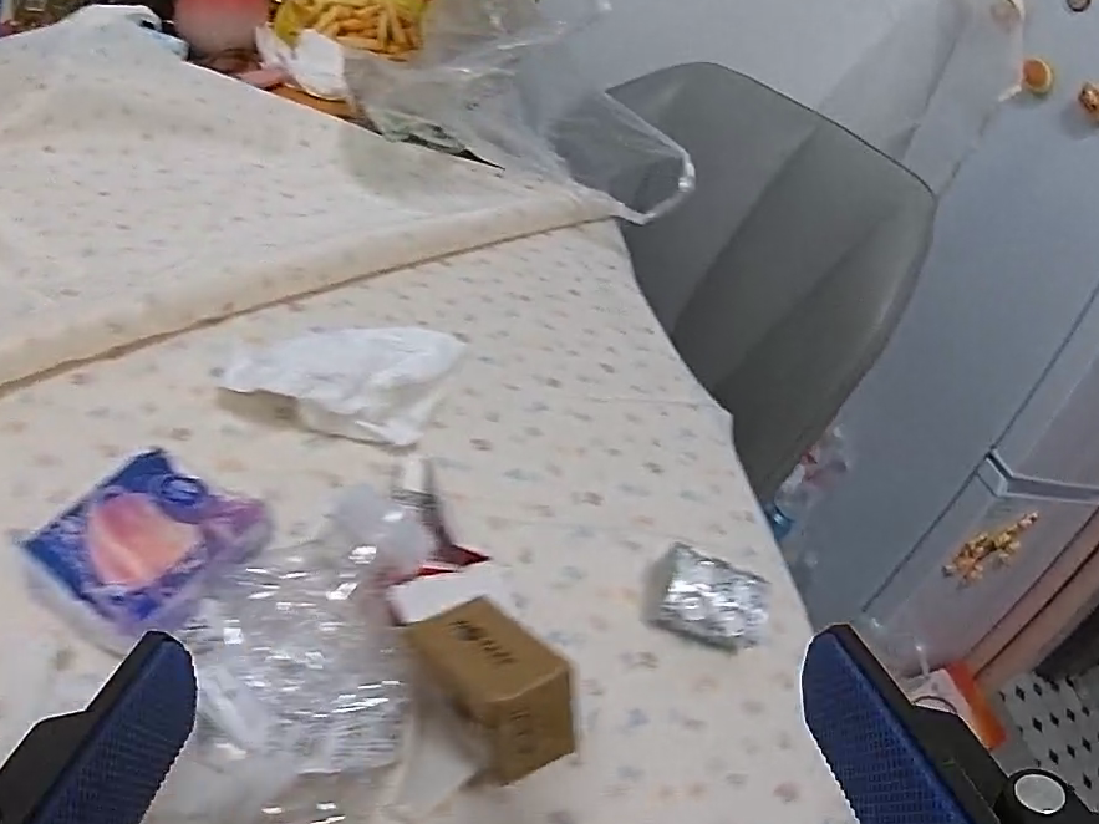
In a list sorted by decreasing x-coordinate, would an object exactly at the image centre come after or before the white tissue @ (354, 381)?
before

Suppose a toy car drives from the white tissue straight to the photo's left side. Does it have to cross the middle of the photo?
no

With y measured downward from the top of the image, whose center has the higher y number, the white tissue or the blue packet @ (146, 544)?
the blue packet

